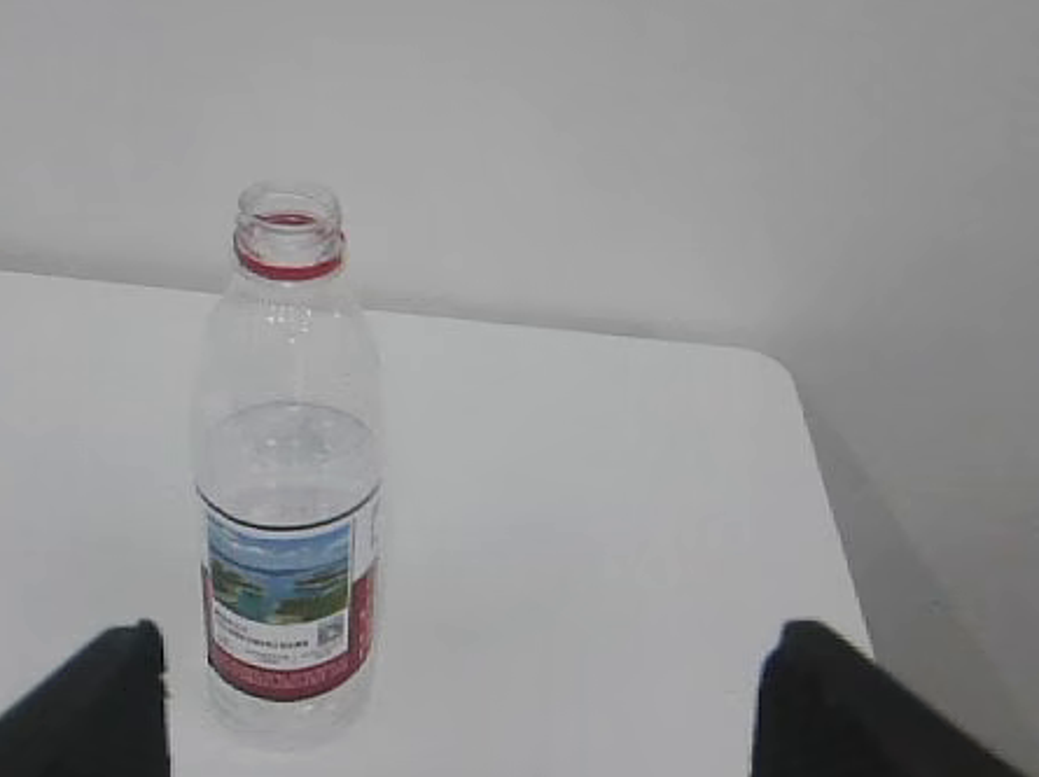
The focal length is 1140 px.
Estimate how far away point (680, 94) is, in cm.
59.4
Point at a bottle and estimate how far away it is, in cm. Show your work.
Position in the image: (288, 379)
Opposite edges: (194, 464), (379, 464)
Span in the image = 379 - 194 = 185 px
Real span ~ 5.9 cm
Distance from the camera = focal length * real span / span in the image = 1140 * 5.9 / 185 = 36.4 cm
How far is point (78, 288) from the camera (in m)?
0.657
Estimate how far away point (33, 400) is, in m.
0.581
